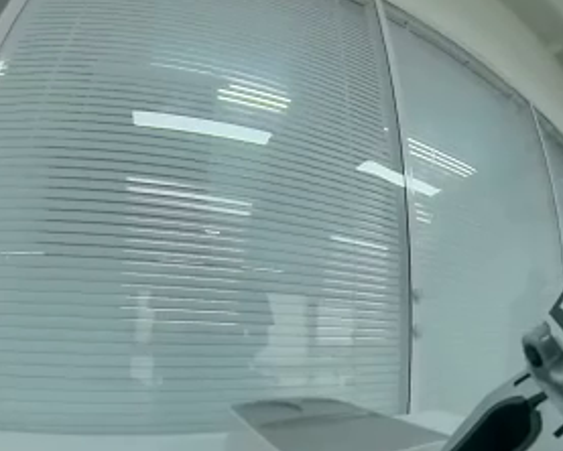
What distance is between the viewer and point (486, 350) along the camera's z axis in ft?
2.647

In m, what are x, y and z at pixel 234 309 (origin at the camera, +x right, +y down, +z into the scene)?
(-0.093, 0.164, 0.586)

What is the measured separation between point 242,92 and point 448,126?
2.358ft

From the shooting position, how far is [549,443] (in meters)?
0.103

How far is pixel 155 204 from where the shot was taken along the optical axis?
603mm

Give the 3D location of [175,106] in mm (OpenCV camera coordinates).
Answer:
(-231, -275, 690)

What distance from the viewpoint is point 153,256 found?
22.33 inches

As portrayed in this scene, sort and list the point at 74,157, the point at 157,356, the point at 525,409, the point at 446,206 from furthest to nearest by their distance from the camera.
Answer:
the point at 446,206 > the point at 74,157 > the point at 157,356 > the point at 525,409

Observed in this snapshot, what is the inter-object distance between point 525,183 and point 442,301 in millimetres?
827

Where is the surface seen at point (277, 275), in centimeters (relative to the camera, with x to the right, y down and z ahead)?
(-0.9, 10.3, 64.1)

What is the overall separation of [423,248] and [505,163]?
2.285 feet

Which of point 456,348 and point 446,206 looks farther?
point 446,206

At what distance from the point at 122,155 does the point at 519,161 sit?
148.2 cm

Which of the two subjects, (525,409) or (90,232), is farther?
(90,232)

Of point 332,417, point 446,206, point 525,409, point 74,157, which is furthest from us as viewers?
point 446,206

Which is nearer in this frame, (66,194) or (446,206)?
(66,194)

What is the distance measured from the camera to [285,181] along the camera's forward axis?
2.367 feet

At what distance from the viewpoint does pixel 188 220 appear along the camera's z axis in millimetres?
614

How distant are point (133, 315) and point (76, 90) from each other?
1.709 feet

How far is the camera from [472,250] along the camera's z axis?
897mm

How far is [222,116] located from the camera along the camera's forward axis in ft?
2.367

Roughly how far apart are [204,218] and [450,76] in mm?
1155

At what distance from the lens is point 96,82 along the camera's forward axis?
646mm
